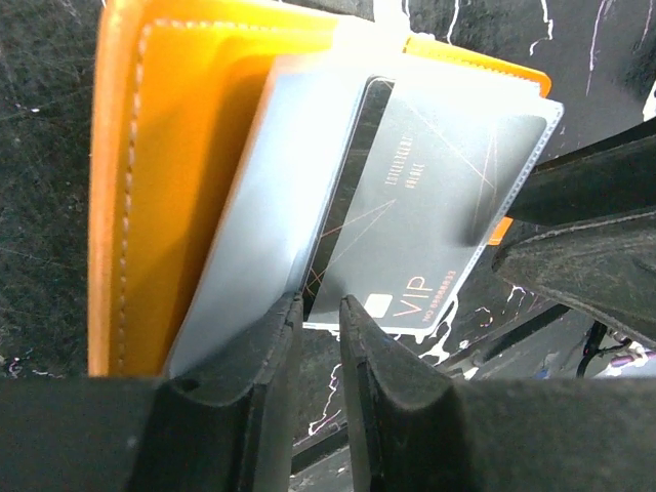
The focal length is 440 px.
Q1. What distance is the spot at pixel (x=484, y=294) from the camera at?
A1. 0.222m

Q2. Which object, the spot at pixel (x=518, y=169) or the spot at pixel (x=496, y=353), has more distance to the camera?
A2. the spot at pixel (x=496, y=353)

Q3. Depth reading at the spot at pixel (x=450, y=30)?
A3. 0.128m

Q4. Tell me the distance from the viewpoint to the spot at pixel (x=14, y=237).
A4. 0.100m

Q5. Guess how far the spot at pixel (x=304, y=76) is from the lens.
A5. 0.091m

